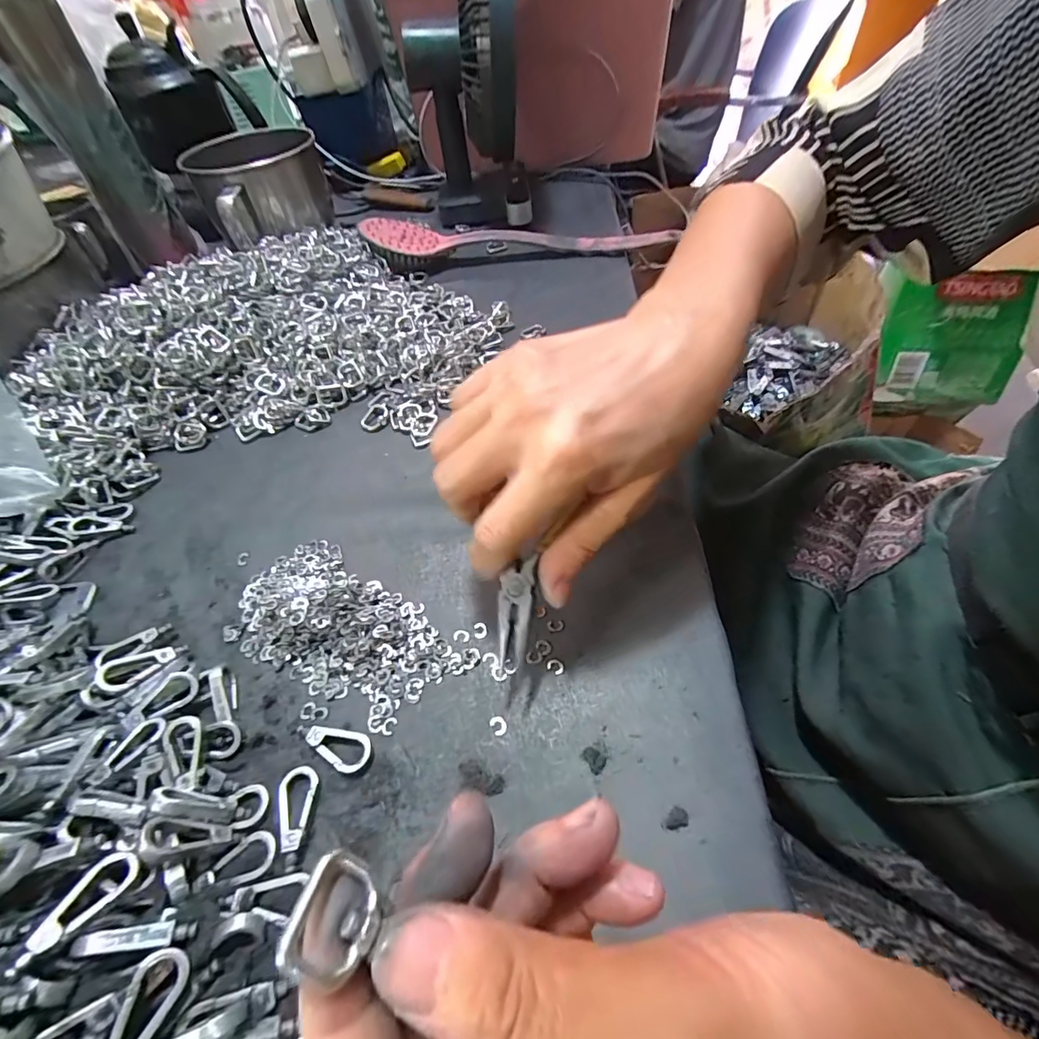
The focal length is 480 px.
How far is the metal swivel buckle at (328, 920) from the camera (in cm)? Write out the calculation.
Endpoints: (354, 855), (298, 985)
Real size ≈ 2.9 cm
Apparent size = √((354 − 298)² + (985 − 855)²) = 142 px
Distance from the camera = focal length × real size ÷ apparent size = 480 × 2.9 ÷ 142 = 9.8 cm
